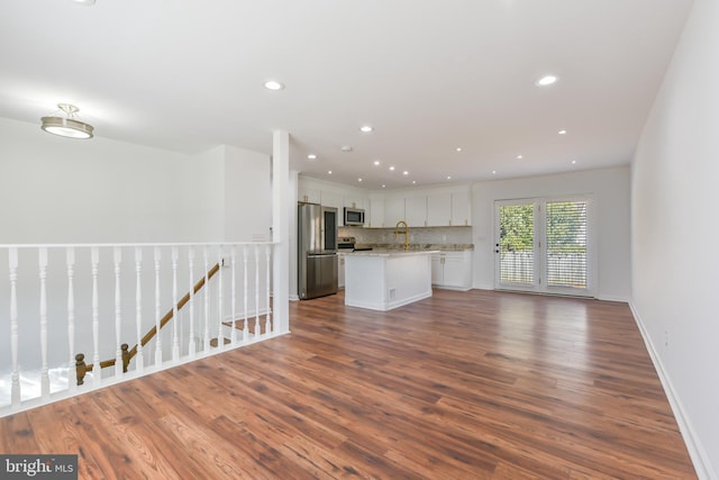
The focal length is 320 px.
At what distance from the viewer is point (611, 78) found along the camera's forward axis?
257cm

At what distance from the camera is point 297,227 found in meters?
6.16

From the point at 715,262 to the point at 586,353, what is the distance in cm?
208

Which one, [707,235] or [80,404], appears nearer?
[707,235]

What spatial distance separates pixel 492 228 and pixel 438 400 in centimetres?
554

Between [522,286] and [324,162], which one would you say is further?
[522,286]

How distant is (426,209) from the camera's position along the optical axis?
7785 millimetres

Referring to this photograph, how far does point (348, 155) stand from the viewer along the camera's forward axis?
16.2 feet

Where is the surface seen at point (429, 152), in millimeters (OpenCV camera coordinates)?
(1030, -1286, 4746)

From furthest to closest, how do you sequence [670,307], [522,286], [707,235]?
[522,286], [670,307], [707,235]

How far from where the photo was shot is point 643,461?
162 cm

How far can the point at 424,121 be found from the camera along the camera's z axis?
3518mm

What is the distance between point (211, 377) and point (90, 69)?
2.55m

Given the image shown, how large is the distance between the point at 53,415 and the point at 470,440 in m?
2.57

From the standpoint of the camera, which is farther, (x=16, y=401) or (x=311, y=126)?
(x=311, y=126)

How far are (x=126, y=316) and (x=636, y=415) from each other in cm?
552

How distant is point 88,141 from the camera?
409 centimetres

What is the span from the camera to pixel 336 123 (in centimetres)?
358

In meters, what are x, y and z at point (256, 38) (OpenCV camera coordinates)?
(-0.66, -1.29, 2.07)

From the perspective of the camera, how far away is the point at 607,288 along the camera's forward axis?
19.2ft

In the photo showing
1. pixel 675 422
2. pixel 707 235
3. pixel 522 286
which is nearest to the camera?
pixel 707 235

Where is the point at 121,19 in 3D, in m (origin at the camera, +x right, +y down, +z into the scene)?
(-1.38, -1.28, 1.88)

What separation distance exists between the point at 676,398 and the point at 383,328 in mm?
2639
